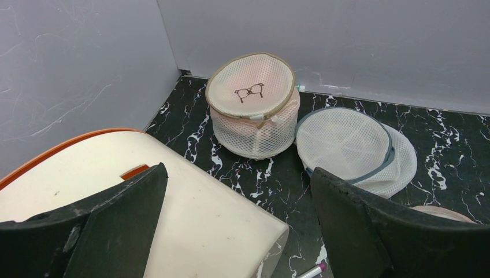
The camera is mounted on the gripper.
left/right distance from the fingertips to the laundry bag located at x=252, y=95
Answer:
0.022 meters right
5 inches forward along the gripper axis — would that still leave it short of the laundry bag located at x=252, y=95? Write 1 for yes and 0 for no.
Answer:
1
